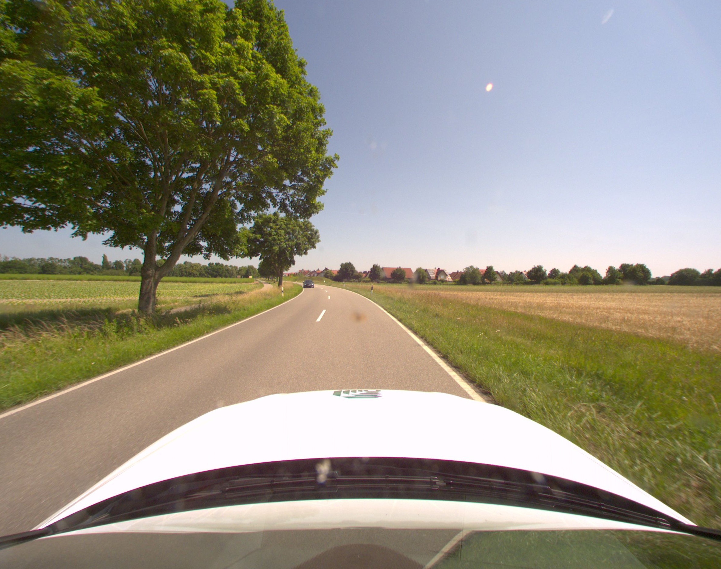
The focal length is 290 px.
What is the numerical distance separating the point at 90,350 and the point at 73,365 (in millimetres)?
1575

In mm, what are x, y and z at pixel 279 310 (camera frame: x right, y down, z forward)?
(-4116, 1286, 14728)

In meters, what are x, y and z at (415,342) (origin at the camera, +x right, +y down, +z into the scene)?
(1.24, 1.33, 6.90)

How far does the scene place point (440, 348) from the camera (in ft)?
20.2

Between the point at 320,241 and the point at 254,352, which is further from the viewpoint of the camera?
the point at 320,241

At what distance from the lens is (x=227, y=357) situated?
231 inches

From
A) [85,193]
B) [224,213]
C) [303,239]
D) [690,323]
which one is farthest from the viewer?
[303,239]

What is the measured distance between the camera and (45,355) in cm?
598

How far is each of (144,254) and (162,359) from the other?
28.1 feet

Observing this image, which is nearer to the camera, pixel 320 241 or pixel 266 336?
pixel 266 336

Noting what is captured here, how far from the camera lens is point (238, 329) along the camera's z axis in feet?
30.2

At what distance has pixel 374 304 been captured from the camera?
17.4 metres

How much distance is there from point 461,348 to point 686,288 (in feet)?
259

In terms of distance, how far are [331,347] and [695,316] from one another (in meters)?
20.5

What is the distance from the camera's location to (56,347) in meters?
6.23

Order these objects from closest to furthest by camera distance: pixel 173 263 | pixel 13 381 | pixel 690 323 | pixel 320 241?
1. pixel 13 381
2. pixel 173 263
3. pixel 690 323
4. pixel 320 241

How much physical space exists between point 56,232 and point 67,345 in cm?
483

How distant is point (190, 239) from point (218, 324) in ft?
14.1

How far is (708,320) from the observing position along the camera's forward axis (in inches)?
575

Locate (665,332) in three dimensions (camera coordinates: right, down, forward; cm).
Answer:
(1045, 161, 1045)

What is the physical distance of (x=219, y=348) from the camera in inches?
258

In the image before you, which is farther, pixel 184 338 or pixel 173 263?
pixel 173 263

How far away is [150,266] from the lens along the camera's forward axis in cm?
1061
